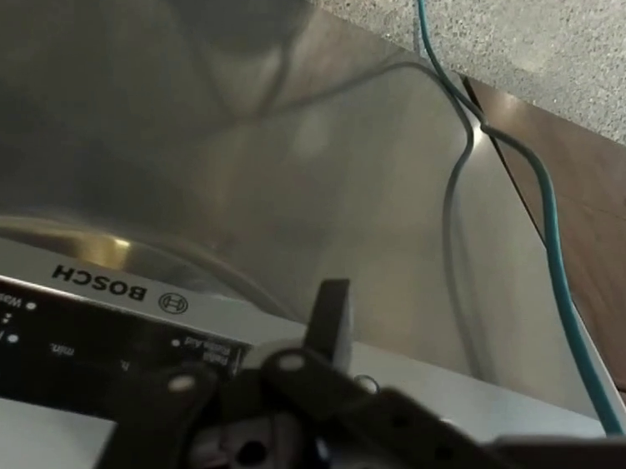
How much farther away does point (96, 172) sit than point (577, 468)? -> 268mm more distance.
The dark display seen at (61, 340) and point (110, 281): distance? -> The distance is about 33mm.
The dark display seen at (61, 340) or point (561, 159): which one is farther away from the camera? -> It's point (561, 159).
Report the depth value at point (379, 362). -> Close to 277mm.
Please compare point (227, 33) and point (338, 411) and say which is nearer to the camera. -> The closer one is point (338, 411).
